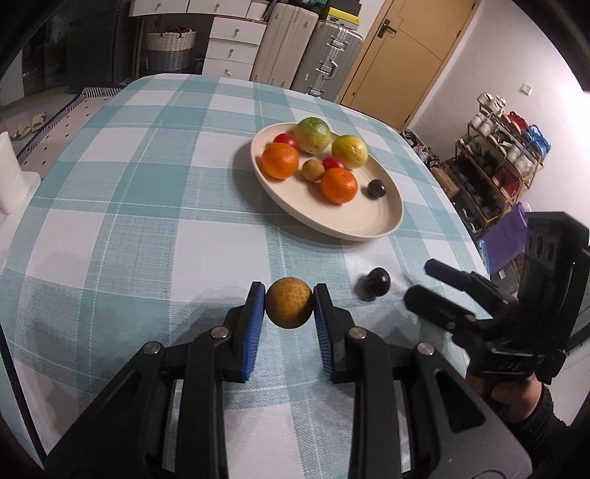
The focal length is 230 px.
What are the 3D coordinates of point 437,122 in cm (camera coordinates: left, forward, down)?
(-157.0, 182.1, -114.6)

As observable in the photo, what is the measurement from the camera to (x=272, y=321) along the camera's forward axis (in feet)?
0.391

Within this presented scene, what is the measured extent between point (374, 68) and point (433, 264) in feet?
7.379

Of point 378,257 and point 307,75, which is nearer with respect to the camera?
point 378,257

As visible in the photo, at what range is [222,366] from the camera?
6.7 cm

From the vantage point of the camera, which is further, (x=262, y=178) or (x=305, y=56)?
(x=305, y=56)

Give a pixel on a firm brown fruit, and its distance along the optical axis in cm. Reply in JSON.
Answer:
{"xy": [288, 303], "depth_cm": 11.3}

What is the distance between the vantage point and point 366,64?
1624 millimetres

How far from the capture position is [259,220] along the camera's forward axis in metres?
0.208

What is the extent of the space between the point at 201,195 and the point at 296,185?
10.4cm

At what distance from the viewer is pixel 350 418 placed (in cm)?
12.3

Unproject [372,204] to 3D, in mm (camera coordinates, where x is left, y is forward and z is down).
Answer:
(-108, 279, -34)

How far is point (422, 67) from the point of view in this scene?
1.575 m

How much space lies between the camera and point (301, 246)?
8.13 inches

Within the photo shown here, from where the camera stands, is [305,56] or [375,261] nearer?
[375,261]

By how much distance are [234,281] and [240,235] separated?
43mm

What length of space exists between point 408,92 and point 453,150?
78.7 cm

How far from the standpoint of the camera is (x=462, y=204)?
136.2 cm
